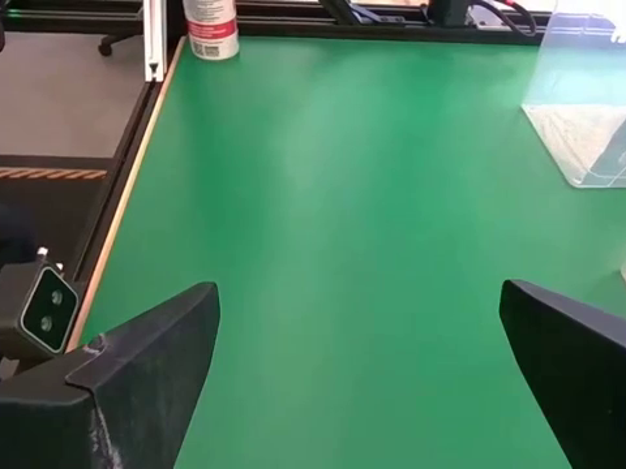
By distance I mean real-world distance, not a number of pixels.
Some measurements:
### For the log: distance between the spot at pixel 0,318 and the spot at pixel 21,330? Use a full sentence.
The distance from the spot at pixel 0,318 to the spot at pixel 21,330 is 1.2 cm.

### The spot at pixel 367,275 — depth? Use a full sentence.
The spot at pixel 367,275 lies at roughly 32.2 cm from the camera.

### depth of the spot at pixel 21,330
Use a full sentence.
The estimated depth of the spot at pixel 21,330 from the camera is 23.7 cm.

### Estimate how far the spot at pixel 367,275 lies from the spot at pixel 384,65 in the physical scene. Use a full sentence.
The real-world distance between the spot at pixel 384,65 and the spot at pixel 367,275 is approximately 30.9 cm.

### Can you tell me whether the spot at pixel 476,417 or the spot at pixel 97,107 is closer to the camera? Use a full sentence.
Between the spot at pixel 476,417 and the spot at pixel 97,107, the one closer to the camera is the spot at pixel 476,417.

### Is the spot at pixel 73,98 at a shallower depth than the spot at pixel 0,318? Reply YES or NO.
NO.

### What is the distance between the camera and the spot at pixel 384,65? Use a full sentence.
From the viewpoint of this photo, the spot at pixel 384,65 is 51.4 cm away.

